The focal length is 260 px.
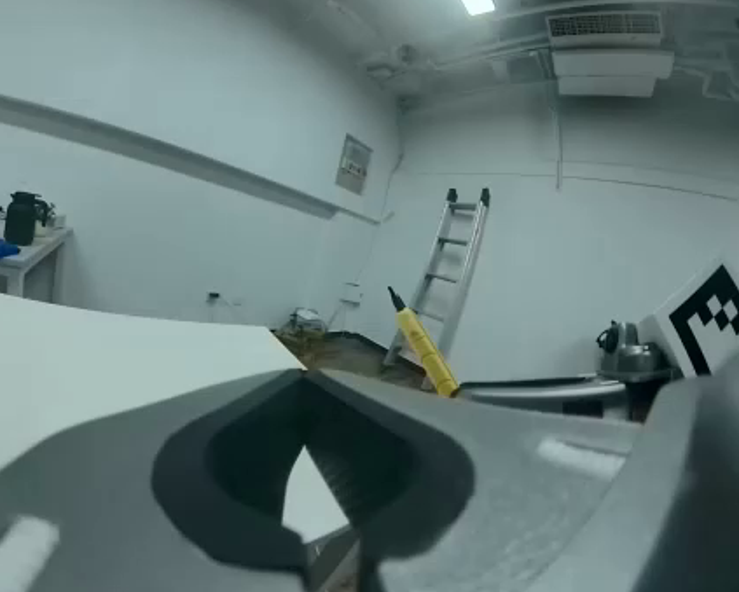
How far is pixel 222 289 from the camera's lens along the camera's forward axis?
78.94 inches

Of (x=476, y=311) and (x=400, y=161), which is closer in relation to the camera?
(x=476, y=311)

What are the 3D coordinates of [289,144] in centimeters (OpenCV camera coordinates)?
(-64.6, -129.6, 192.4)

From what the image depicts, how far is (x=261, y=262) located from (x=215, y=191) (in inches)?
29.88

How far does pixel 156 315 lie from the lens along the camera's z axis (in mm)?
1647

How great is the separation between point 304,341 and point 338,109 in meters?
2.23

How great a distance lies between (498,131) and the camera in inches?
90.71

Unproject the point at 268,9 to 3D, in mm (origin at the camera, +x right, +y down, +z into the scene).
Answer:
(-696, -2367, 1276)

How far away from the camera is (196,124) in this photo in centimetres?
132.8

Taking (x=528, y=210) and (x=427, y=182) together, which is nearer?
(x=528, y=210)

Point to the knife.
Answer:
(423, 344)

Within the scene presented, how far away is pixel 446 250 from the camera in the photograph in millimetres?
2654

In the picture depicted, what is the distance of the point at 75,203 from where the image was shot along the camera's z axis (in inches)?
37.75

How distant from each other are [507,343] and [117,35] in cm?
381.8

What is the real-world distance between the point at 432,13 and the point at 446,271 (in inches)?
91.19

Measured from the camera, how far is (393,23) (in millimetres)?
1574

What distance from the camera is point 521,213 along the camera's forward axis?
2.26m

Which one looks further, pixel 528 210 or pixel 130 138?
pixel 528 210
